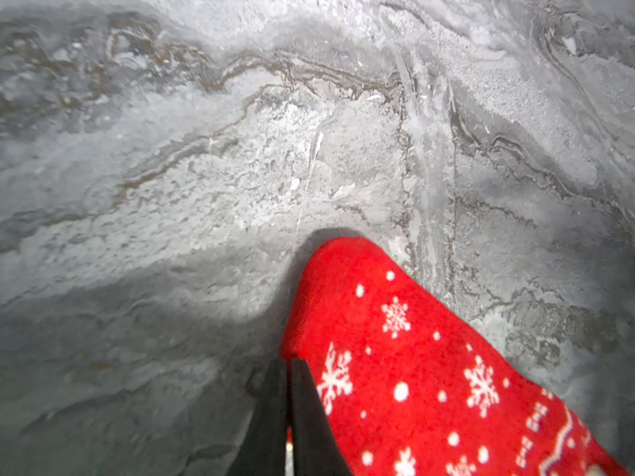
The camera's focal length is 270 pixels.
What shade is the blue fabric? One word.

Red

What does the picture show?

A red fabric item with white snowflakes and dots lies on a gray, marbled surface, with dark gripper fingers at the bottom edge.

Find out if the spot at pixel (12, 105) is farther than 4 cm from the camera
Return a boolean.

true

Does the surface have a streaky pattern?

Yes, the surface has a streaky, marble-like pattern.

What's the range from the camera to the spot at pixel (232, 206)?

11 cm

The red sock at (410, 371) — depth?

12 cm

